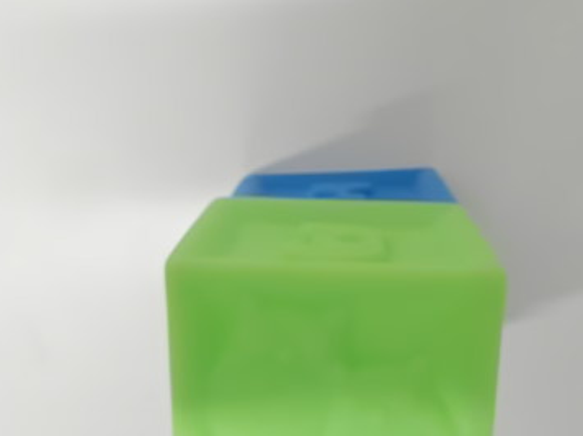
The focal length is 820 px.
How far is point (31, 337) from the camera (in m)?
0.24
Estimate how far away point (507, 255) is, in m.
0.23
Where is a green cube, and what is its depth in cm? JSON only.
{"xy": [337, 325], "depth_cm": 13.4}
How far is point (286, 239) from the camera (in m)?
0.15
